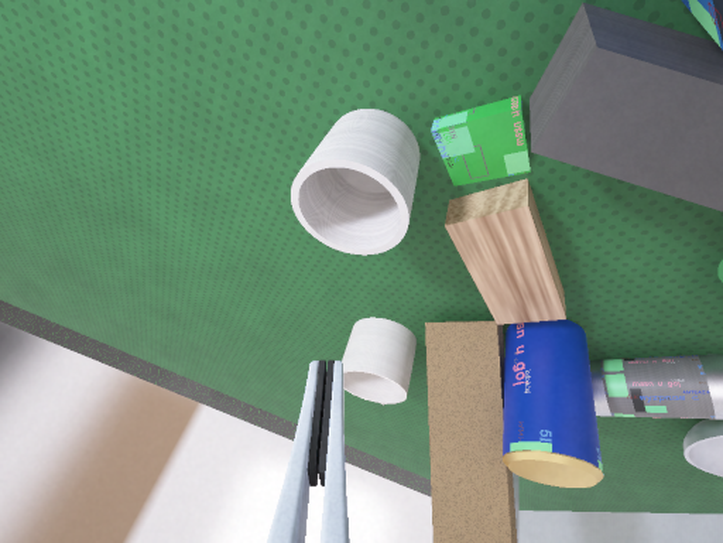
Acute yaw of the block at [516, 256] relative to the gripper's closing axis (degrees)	58°
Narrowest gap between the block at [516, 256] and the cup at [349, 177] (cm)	2.9 centimetres
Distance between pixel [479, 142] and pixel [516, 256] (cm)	8.1 centimetres
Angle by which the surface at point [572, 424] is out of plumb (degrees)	0°
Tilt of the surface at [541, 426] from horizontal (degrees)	90°
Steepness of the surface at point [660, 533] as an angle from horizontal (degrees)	90°
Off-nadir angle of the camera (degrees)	53°
